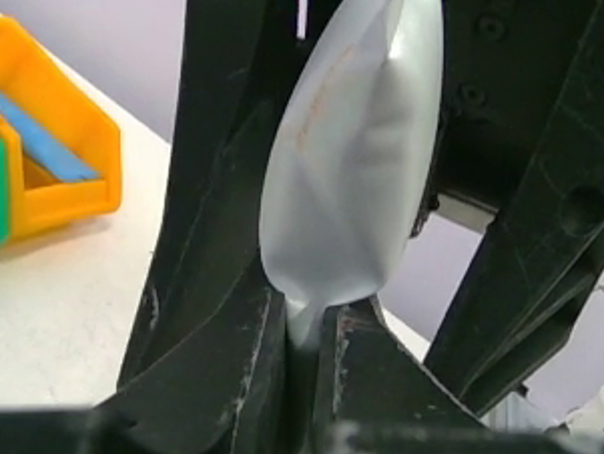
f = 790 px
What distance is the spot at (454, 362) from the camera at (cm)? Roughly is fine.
16 cm
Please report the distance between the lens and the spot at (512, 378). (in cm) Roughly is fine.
19 cm
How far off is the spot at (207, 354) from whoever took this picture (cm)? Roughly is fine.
10 cm
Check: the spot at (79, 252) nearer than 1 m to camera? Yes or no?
yes
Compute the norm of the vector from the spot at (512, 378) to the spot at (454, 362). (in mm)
38 mm
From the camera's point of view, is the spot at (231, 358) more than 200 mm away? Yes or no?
no
